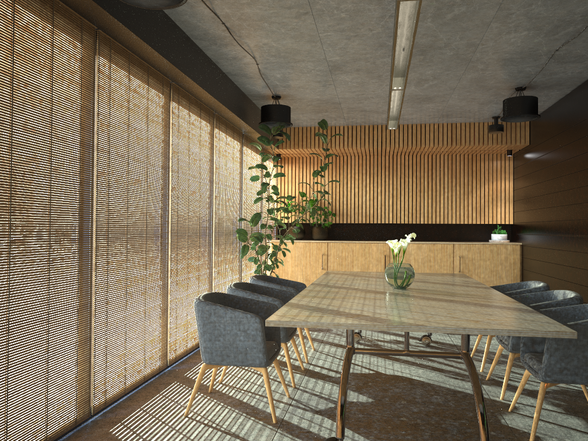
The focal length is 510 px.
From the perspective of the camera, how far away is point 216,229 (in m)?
6.98

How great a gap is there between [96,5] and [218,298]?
8.23 ft

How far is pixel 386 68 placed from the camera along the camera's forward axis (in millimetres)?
6271

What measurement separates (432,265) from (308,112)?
3888 millimetres

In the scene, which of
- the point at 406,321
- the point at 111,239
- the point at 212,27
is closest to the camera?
the point at 406,321

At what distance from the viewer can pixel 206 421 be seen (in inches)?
156

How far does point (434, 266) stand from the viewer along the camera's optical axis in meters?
9.96

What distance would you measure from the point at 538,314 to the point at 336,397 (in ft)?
6.32

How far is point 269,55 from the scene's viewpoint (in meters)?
5.85

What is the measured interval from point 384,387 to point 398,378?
34 cm

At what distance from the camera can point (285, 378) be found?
5130 millimetres

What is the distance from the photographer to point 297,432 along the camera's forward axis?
12.4 ft

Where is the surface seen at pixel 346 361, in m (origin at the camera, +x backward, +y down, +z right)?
(-3.63, 1.00, 0.37)

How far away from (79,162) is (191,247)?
2.42 m

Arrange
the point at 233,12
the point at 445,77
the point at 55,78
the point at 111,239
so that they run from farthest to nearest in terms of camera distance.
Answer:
the point at 445,77
the point at 233,12
the point at 111,239
the point at 55,78

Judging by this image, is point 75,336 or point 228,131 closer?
point 75,336

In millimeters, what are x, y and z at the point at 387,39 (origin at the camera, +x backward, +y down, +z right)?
(-5327, -1895, 976)

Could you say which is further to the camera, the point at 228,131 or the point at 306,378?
the point at 228,131

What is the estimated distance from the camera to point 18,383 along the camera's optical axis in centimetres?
317

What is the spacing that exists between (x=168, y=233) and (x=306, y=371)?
2061 mm

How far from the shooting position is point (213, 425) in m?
3.88

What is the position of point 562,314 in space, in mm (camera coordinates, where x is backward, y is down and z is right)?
(-4150, 770, 2188)

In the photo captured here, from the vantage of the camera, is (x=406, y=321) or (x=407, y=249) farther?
(x=407, y=249)
